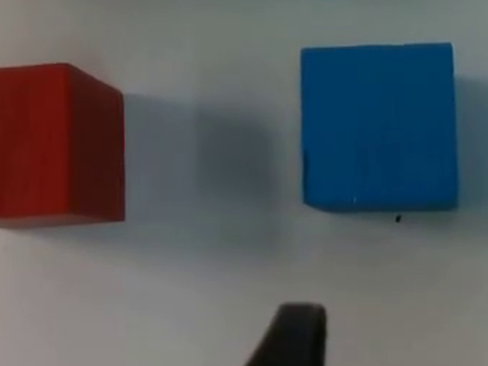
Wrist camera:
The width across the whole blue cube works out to 4.9 cm.
